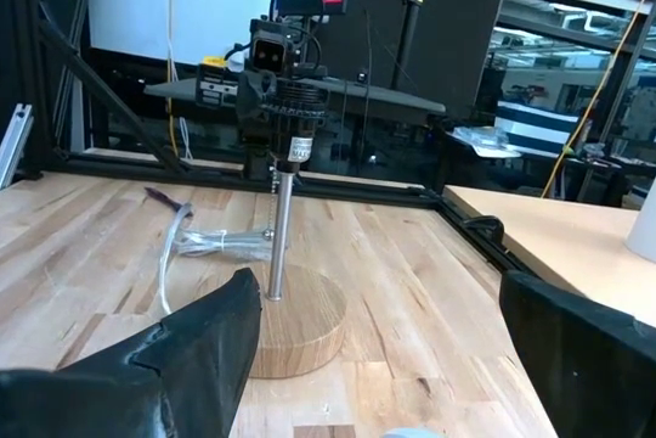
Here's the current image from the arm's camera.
**Question:** What's the left-right separation from the fingertips to the wooden disc at 300,332?
(a) right 50 mm
(b) left 50 mm
**Answer:** b

**Question:** Looking down the gripper's axis, how far ahead of the tips is the wooden disc at 300,332?
(a) 39 mm
(b) 19 mm
(c) 175 mm
(d) 83 mm
**Answer:** c

**Question:** how far up or down should you move the gripper, in its own frame, to line up on the wooden disc at 300,332?
(a) up 145 mm
(b) down 145 mm
**Answer:** b

